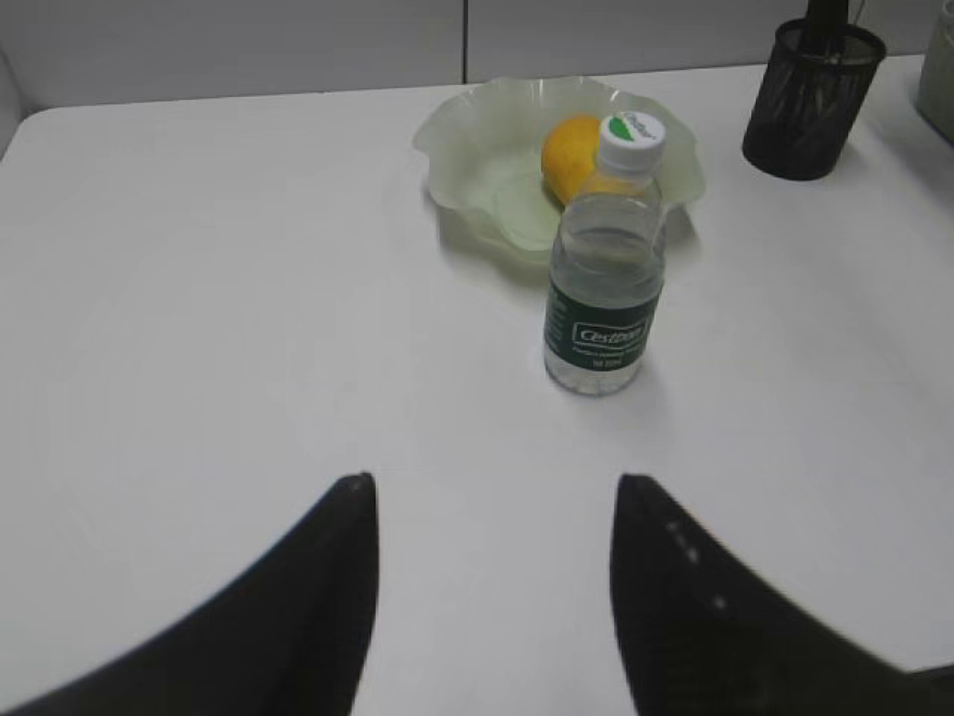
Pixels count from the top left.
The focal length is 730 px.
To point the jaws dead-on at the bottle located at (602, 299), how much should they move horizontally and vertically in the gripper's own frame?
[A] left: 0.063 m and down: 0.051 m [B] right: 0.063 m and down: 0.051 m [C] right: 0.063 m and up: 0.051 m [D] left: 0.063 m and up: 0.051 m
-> [B] right: 0.063 m and down: 0.051 m
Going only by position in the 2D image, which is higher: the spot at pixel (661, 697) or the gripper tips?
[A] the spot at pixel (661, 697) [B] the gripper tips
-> [B] the gripper tips
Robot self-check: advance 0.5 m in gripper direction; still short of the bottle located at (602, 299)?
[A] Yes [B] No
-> [B] No
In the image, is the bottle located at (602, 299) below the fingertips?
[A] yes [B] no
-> [B] no
